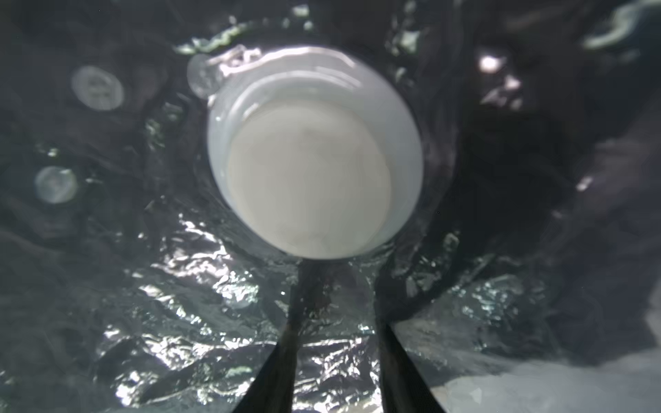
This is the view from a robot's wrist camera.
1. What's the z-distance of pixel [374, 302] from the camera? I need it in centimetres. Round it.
Seen from the camera, pixel [374, 302] lies at a depth of 12 cm.
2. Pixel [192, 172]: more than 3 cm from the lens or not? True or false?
true
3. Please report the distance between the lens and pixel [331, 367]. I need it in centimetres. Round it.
The depth of pixel [331, 367] is 13 cm.
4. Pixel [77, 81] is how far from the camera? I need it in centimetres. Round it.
In camera coordinates, pixel [77, 81] has a depth of 6 cm.
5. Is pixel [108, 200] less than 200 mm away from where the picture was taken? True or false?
true
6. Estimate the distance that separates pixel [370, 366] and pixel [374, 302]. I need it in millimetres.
As the crow flies, pixel [370, 366] to pixel [374, 302] is 40 mm.
